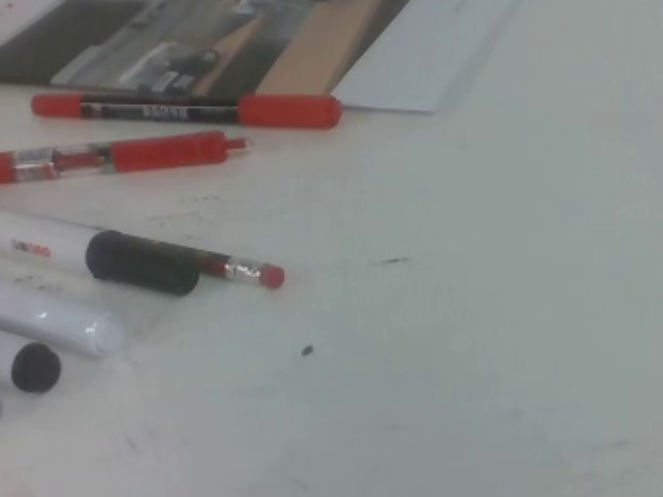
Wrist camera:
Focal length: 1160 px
how about point (225, 118), is it farther than 20 cm from the camera
Write 1 for yes and 0 for no.
Answer:
1
How long would a straight line from point (225, 118) to point (248, 192) be in centimeters?
Answer:
4.7
Depth to point (370, 194), please. I need it in centimeters.
Answer:
41.0
how far is point (78, 418) from point (573, 6) in real life
I need it in centimeters.
Answer:
27.3
From the viewpoint of this shot, is point (248, 192) under 30 cm away? Write 1 for yes and 0 for no.
Answer:
0
is point (78, 418) behind point (573, 6) depth-wise
Write 1 for yes and 0 for no.
Answer:
0
What is the distance between the camera and point (211, 53) in centimeters?
Answer:
50.9
Camera-to-point (136, 256) range in centimeters?
Answer:
38.5
